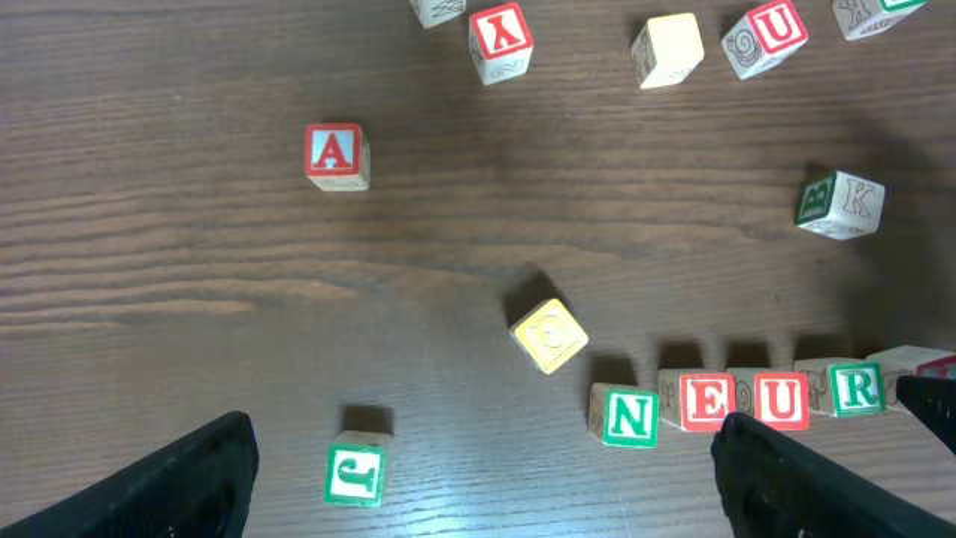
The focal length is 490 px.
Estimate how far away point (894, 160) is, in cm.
31.4
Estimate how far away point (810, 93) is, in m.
0.32
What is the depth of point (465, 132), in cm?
30.2
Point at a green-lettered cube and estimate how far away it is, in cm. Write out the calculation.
Pixel: (622, 411)
Opposite edges: (588, 412), (658, 419)
Apparent size = sqrt((658 - 588)^2 + (419 - 412)^2) = 70 px
Real size ≈ 3.7 cm
Depth = focal length * real size / apparent size = 490 * 3.7 / 70 = 25.9 cm
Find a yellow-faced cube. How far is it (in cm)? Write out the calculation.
Pixel: (548, 335)
Opposite edges: (531, 312), (568, 359)
Apparent size = sqrt((568 - 531)^2 + (359 - 312)^2) = 60 px
Real size ≈ 3.2 cm
Depth = focal length * real size / apparent size = 490 * 3.2 / 60 = 26.1 cm
